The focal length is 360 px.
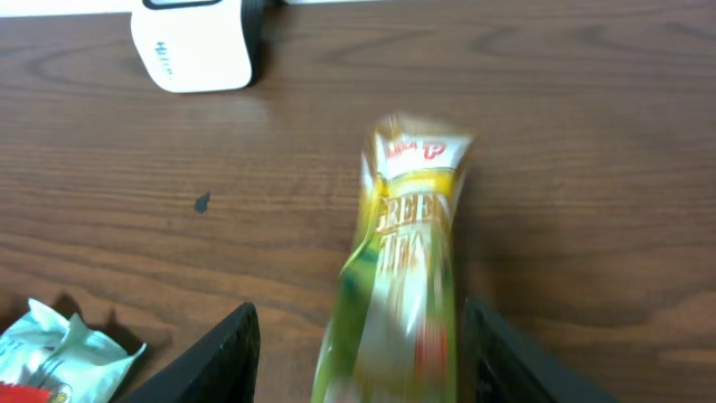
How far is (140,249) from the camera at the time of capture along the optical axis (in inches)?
8.90

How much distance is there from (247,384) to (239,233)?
0.15 metres

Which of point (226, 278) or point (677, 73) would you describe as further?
point (677, 73)

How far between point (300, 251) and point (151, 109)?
20.3 centimetres

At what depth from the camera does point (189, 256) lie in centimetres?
22.0

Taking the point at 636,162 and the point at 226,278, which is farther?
the point at 636,162

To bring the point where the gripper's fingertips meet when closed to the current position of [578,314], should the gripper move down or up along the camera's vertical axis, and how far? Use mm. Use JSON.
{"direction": "down", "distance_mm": 23}

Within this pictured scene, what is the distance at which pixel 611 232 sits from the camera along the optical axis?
20.5 cm

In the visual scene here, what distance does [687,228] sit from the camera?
20.3cm

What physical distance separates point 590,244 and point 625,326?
0.04 metres

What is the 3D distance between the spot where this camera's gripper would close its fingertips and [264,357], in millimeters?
107

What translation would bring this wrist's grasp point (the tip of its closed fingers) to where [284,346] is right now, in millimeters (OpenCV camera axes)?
(-35, 40, 89)

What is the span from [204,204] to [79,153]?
129 mm

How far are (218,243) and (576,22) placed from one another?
36.3 centimetres

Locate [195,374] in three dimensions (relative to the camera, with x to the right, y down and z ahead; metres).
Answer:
(-0.027, 0.030, 0.062)

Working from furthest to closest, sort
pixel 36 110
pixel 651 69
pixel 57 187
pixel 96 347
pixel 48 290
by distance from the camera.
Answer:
pixel 36 110
pixel 651 69
pixel 57 187
pixel 48 290
pixel 96 347

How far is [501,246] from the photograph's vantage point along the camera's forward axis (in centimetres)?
20.6

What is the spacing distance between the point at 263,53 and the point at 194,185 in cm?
16.2

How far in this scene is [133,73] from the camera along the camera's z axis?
13.63 inches

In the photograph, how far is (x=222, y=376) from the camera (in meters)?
0.07

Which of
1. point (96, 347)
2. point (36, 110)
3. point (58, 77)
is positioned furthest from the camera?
point (58, 77)

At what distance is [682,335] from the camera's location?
0.560ft

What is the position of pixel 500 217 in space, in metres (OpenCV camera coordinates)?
(0.088, 0.011, 0.218)

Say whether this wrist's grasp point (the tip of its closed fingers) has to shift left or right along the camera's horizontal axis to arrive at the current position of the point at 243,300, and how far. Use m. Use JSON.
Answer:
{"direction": "left", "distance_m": 0.061}

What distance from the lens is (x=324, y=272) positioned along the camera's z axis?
0.21 metres

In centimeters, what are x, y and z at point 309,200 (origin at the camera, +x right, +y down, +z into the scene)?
(-3.0, 0.1, 23.8)

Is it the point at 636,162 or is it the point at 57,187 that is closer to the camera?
the point at 636,162
